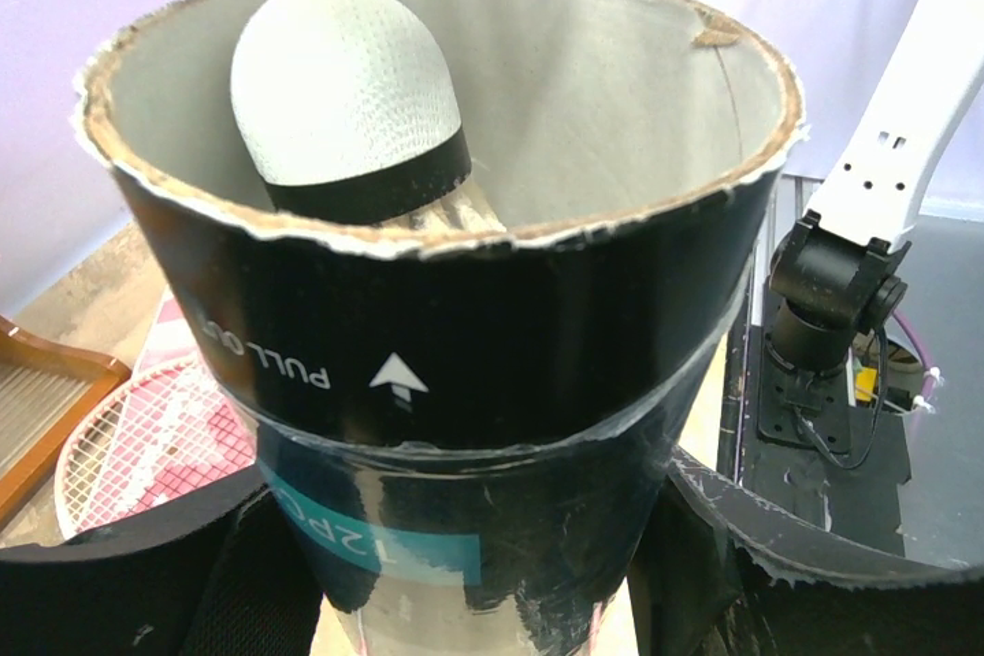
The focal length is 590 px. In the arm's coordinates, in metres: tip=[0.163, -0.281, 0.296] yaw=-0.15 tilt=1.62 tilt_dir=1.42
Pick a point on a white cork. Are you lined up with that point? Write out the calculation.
White cork: at (341, 95)
Spot straight below the gripper: (495, 432)
Offset right in the picture ≈ -0.013 m
Offset up in the picture ≈ -0.007 m, ignoring height (the point only appears above the landing spot because of the viewpoint)
Picture right, in the arm's axes = (cos(yaw), sin(yaw)) = (cos(-0.15), sin(-0.15)) = (0.989, -0.149)
Picture up, in the arm's axes = (-sin(yaw), cos(yaw)) = (0.149, 0.989)
Move = offset right · picture right + offset up · picture up = -0.013 · (0.989, -0.149) + (-0.007) · (0.149, 0.989) = (-0.014, -0.005) m
New position = tip + move = (0.163, -0.281) + (-0.014, -0.005) = (0.149, -0.286) m
Length of the move = √((-0.014)² + (-0.005)²) = 0.015 m
Lined up (within 0.02 m)? 0.015 < 0.02, so yes
